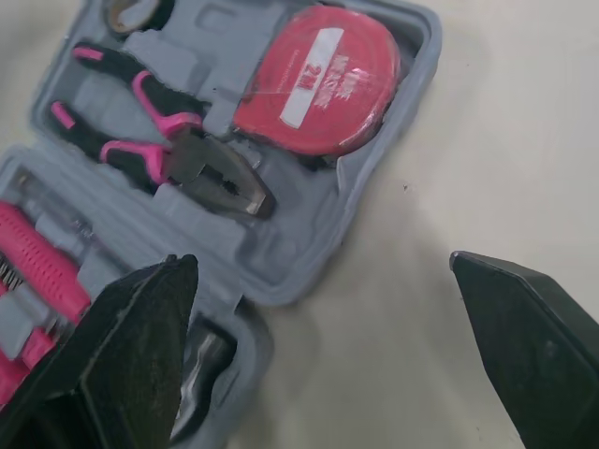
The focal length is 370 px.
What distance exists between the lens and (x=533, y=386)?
65 millimetres

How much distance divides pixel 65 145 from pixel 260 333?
0.494ft

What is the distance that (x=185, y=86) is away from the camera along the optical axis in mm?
168

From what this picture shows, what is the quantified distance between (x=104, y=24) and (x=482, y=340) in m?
0.242

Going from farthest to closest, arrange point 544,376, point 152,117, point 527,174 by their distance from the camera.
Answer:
point 152,117
point 527,174
point 544,376

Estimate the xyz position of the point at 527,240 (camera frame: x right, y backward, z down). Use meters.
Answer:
(0.070, -0.112, 0.005)

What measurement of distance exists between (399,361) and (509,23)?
0.401 feet

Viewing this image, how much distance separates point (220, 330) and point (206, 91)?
0.104 metres

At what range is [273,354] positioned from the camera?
0.434 ft

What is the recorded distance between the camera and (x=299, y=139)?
0.129 meters

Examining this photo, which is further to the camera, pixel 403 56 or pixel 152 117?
pixel 152 117

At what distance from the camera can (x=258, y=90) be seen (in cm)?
14.4

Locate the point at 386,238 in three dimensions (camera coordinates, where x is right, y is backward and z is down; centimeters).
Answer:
(3.0, -12.8, 0.5)

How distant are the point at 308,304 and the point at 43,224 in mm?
147

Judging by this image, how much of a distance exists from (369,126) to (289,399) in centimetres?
9.7

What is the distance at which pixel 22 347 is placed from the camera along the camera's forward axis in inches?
6.67

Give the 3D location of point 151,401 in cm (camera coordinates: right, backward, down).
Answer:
(-2.7, -6.5, 3.2)

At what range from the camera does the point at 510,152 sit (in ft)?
0.391

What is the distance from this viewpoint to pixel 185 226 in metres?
0.150

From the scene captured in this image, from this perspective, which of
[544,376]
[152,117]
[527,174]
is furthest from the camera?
[152,117]

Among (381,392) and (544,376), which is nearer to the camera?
(544,376)

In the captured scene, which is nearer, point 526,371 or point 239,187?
point 526,371

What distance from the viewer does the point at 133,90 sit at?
0.181 meters
